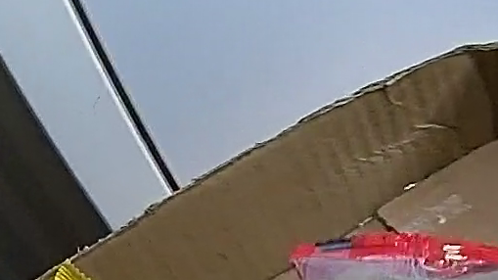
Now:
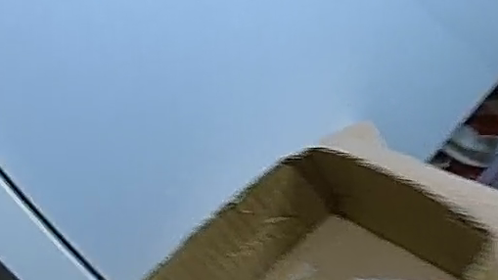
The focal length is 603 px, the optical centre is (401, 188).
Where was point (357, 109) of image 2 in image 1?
out of view
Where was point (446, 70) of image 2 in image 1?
out of view
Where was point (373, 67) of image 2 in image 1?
out of view
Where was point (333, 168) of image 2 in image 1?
out of view
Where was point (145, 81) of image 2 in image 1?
out of view
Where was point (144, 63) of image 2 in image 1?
out of view
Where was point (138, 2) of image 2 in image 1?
out of view
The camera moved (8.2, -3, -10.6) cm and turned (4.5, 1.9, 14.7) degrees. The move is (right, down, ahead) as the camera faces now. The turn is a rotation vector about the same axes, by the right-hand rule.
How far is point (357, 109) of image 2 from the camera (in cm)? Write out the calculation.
Same point in image 1: out of view, so can't triangulate
Depth: about 54.2 cm
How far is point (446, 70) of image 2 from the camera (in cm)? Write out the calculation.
Same point in image 1: out of view, so can't triangulate
Depth: about 62.0 cm
